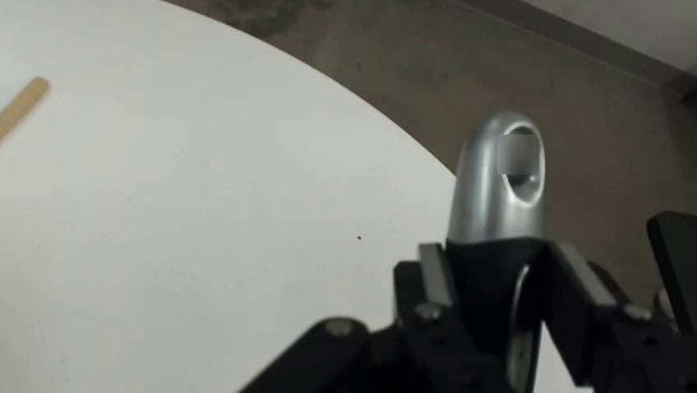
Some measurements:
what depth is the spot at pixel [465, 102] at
around 6.2 ft
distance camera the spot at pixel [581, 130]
around 6.8 ft
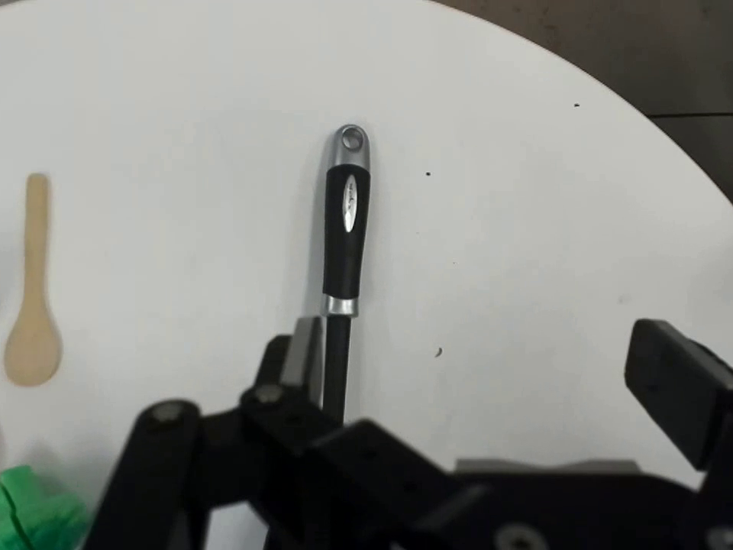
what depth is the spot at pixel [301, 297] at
around 1.2 ft
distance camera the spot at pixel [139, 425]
around 0.3 ft
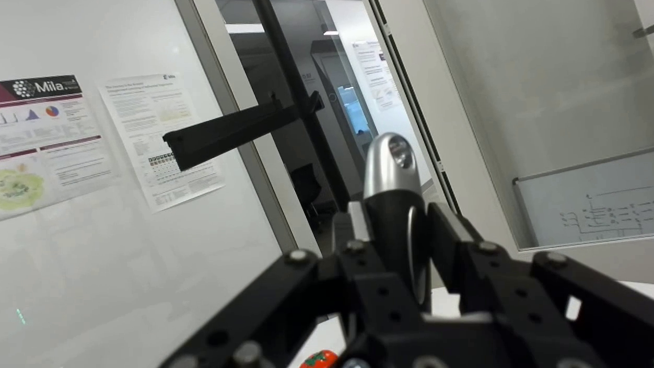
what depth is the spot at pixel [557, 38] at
around 4.6 ft
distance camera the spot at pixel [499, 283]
around 0.3 ft
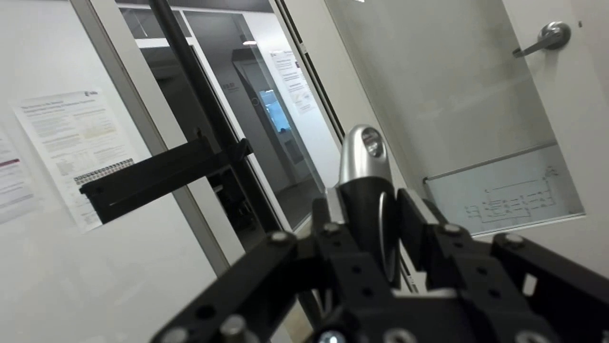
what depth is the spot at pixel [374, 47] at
around 5.0 ft
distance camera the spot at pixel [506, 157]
around 5.0 ft
